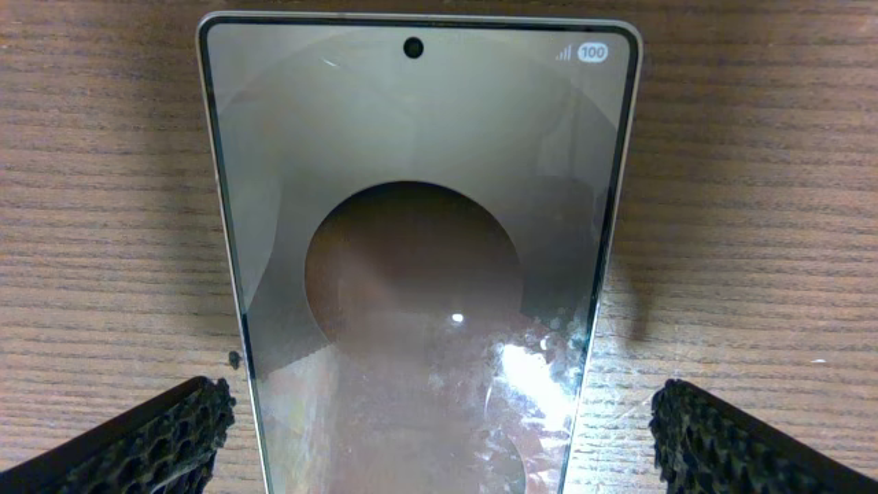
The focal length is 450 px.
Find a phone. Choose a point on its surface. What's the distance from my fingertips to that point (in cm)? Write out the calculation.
Where the fingertips would meet: at (438, 405), depth ~ 9.5 cm
Phone: at (419, 132), depth ~ 8.5 cm
Forward = object depth - fingertip depth = 8.5 - 9.5 = -1.0 cm
Right of the fingertips ~ -0.3 cm
Down from the fingertips ~ -5.6 cm
Distance = sqrt(forward**2 + right**2 + down**2) = sqrt((-1.0)**2 + (-0.3)**2 + (-5.6)**2) = 5.7 cm
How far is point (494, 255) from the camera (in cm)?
9.4
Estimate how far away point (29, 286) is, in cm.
10.6
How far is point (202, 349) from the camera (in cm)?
11.1
